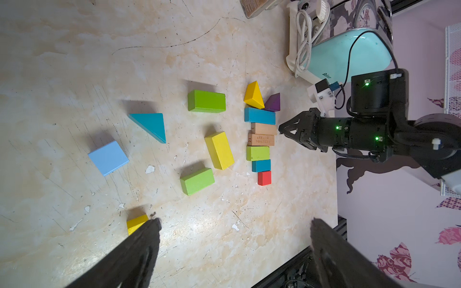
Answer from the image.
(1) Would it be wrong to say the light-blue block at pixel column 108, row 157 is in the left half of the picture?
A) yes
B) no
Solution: B
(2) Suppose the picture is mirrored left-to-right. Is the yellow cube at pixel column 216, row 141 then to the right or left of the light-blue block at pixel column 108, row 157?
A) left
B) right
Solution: A
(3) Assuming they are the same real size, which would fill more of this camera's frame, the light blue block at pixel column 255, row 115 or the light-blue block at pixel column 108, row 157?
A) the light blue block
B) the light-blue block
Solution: B
